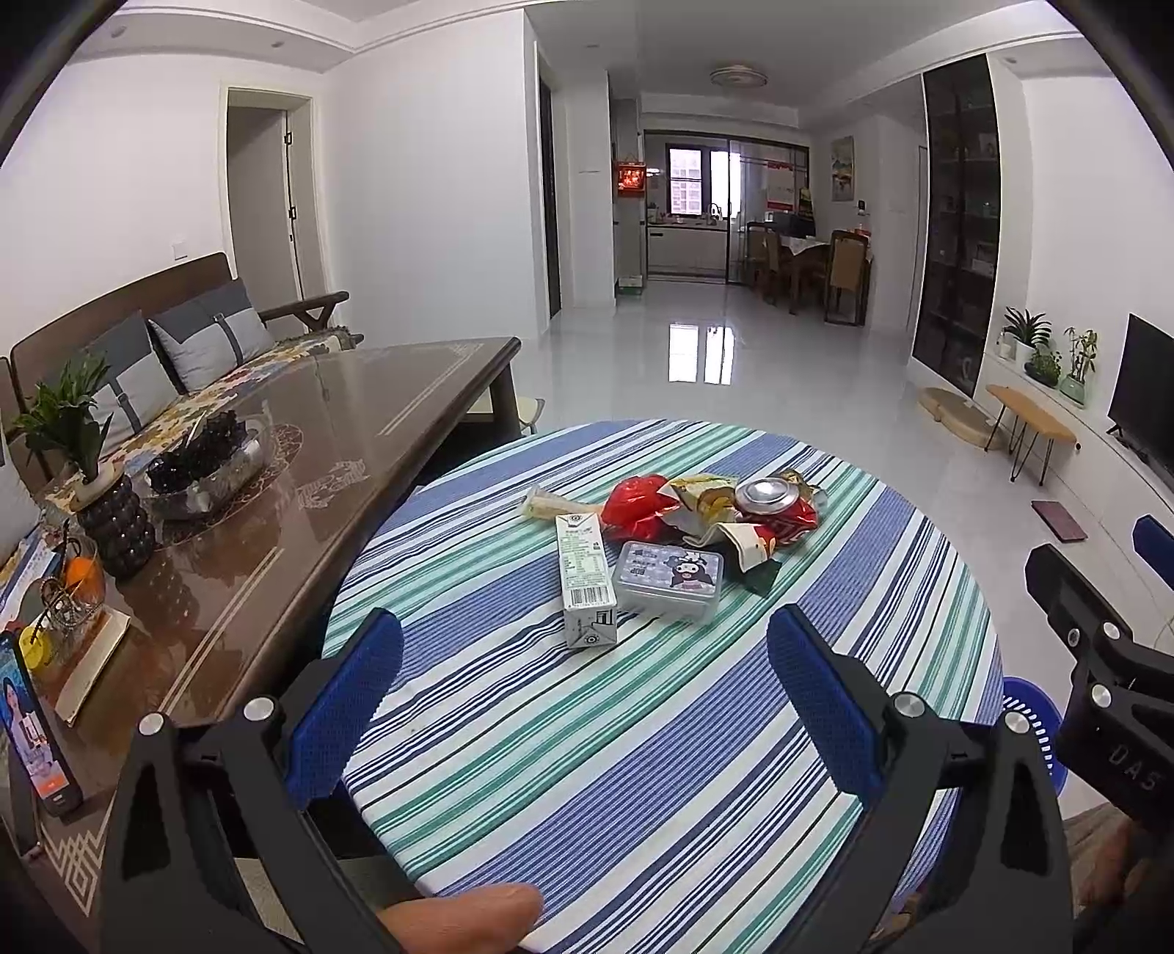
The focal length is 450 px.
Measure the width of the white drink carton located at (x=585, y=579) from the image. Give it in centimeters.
4.1 cm
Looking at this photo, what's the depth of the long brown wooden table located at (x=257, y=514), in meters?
0.461 m
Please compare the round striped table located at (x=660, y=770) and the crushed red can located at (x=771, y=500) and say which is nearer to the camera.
The round striped table
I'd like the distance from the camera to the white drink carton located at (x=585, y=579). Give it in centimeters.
36.3 cm
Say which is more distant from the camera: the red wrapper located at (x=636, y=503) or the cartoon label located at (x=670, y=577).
The red wrapper
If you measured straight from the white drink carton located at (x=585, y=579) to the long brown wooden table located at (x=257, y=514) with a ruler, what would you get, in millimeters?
432 mm
